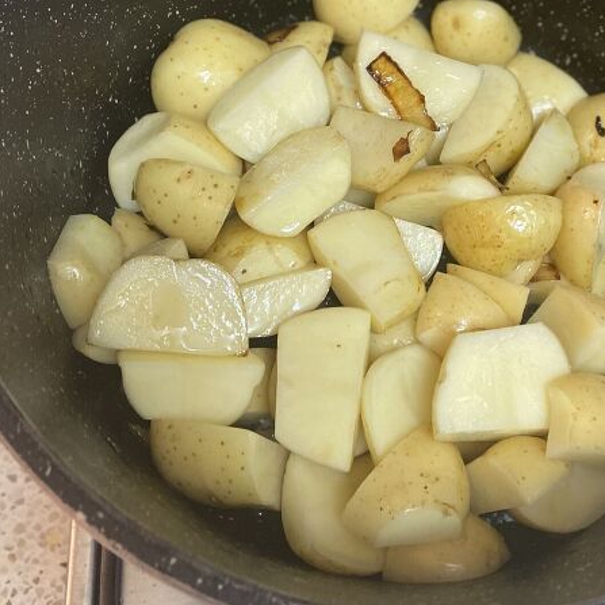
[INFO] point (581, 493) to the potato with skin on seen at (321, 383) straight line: 9 centimeters
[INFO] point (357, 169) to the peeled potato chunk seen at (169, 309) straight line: 9 centimeters
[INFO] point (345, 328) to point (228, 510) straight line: 7 centimeters
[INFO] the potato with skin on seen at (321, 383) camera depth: 44 centimeters
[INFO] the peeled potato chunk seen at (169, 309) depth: 44 centimeters
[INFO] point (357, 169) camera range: 49 centimeters
